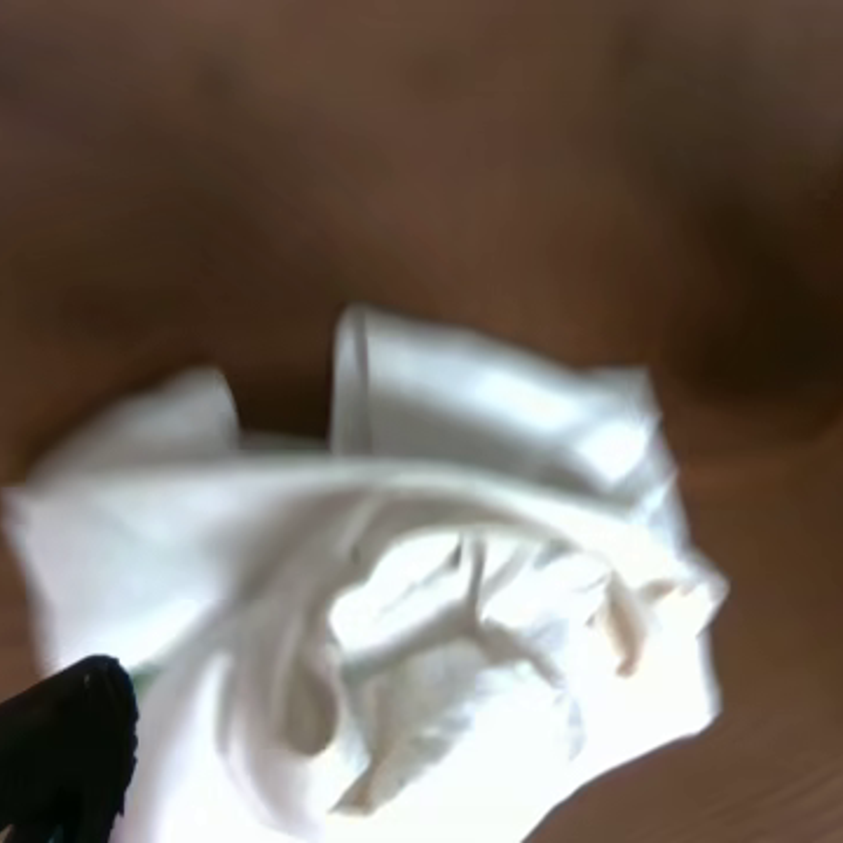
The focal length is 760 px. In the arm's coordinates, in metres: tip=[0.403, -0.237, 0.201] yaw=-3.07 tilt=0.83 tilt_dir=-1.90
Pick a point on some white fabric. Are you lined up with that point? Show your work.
White fabric: at (399, 610)
Going straight down, the gripper lands at: (278, 666)
Offset right in the image ≈ 0.035 m
Offset up in the image ≈ 0.018 m
Image right, in the arm's axes = (cos(yaw), sin(yaw)) = (cos(-3.07), sin(-3.07)) = (-0.997, -0.072)
Image up, in the arm's axes = (-sin(yaw), cos(yaw)) = (0.072, -0.997)
Move = offset right * image right + offset up * image up = 0.035 * (-0.997, -0.072) + 0.018 * (0.072, -0.997) = (-0.034, -0.020) m
New position = tip + move = (0.403, -0.237) + (-0.034, -0.020) = (0.369, -0.257) m
Distance to move = sqrt((-0.034)^2 + (-0.020)^2) = 0.039 m
Lined up (within 0.02 m)? 0.039 >= 0.02, so no
